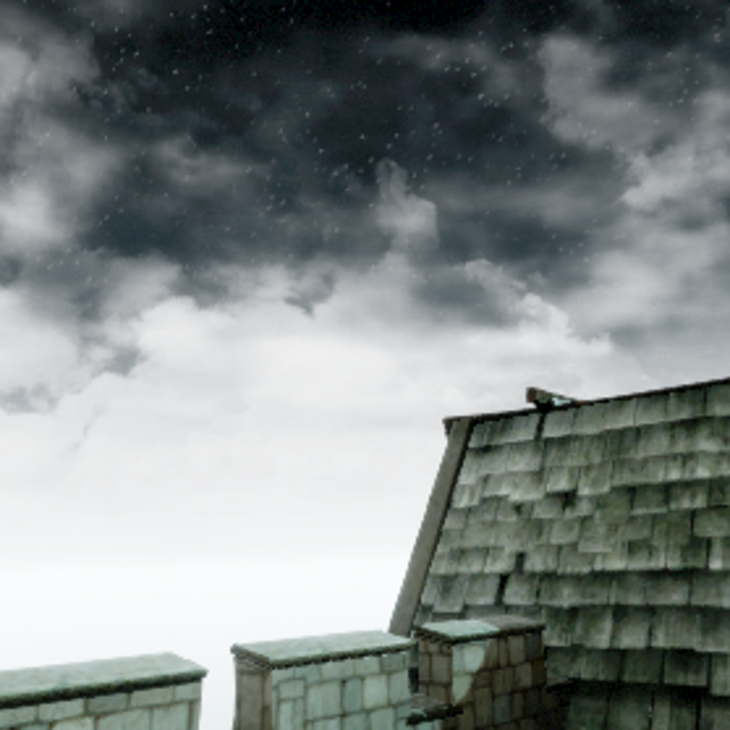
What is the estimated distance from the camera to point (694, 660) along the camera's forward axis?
42.5 ft

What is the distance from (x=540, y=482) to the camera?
17.0 meters

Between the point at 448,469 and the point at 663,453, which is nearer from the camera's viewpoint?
the point at 663,453

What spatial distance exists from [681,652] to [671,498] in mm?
2637

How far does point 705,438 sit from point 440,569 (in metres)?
5.65

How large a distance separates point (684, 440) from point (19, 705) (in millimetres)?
11620

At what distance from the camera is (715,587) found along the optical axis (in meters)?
13.4

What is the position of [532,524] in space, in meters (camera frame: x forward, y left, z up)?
(16.47, -3.21, -2.82)

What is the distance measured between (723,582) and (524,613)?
11.4 feet

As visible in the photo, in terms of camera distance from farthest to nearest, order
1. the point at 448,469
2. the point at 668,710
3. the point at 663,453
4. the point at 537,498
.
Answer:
1. the point at 448,469
2. the point at 537,498
3. the point at 663,453
4. the point at 668,710

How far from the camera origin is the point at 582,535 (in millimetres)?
15585

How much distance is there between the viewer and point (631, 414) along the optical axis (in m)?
16.6

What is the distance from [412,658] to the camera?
53.7 ft

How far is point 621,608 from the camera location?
1421 centimetres

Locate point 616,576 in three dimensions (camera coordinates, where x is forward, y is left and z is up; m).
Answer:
(14.63, -4.22, -3.34)

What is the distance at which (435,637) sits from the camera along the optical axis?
12196mm

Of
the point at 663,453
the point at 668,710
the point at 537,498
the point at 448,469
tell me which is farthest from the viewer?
the point at 448,469

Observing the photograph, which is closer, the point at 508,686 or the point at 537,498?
the point at 508,686

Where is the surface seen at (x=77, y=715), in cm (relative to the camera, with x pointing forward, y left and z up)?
(819, 250, -296)

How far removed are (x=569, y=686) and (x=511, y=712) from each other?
159 centimetres

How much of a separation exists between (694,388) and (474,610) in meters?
5.77

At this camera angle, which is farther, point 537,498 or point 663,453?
point 537,498

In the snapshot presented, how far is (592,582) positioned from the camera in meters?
14.9
